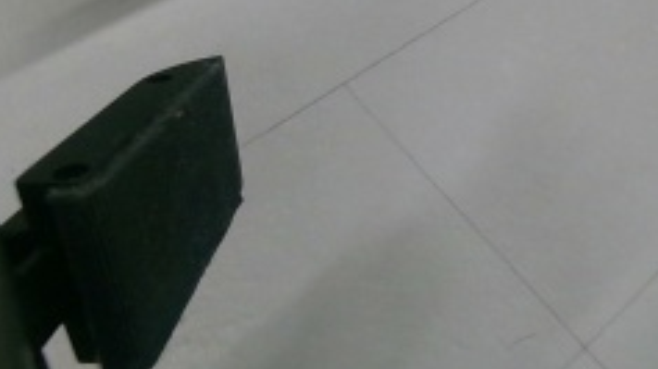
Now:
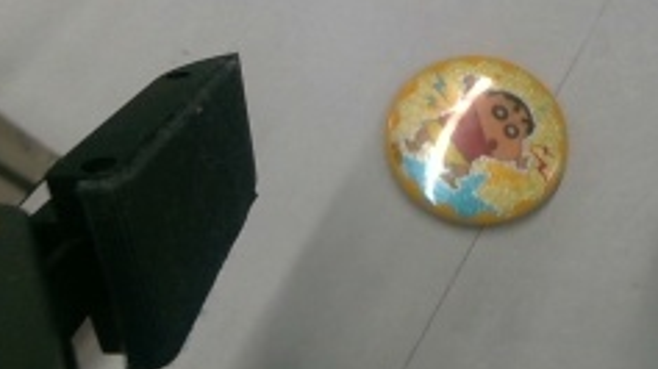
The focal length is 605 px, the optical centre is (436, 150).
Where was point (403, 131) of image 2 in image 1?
out of view
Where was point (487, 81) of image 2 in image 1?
out of view
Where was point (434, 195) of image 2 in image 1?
out of view
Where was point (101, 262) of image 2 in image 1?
on the gripper
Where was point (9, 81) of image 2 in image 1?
out of view
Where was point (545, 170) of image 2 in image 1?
out of view
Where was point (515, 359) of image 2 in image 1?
out of view
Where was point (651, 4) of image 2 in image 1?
out of view
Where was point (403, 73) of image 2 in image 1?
out of view
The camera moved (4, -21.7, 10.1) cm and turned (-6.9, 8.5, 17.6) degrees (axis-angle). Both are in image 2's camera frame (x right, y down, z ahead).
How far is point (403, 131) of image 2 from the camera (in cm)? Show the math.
In image 1: out of view, so can't triangulate
Depth ≈ 14.4 cm
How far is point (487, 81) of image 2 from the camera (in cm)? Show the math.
In image 1: out of view, so can't triangulate
Depth ≈ 14.9 cm
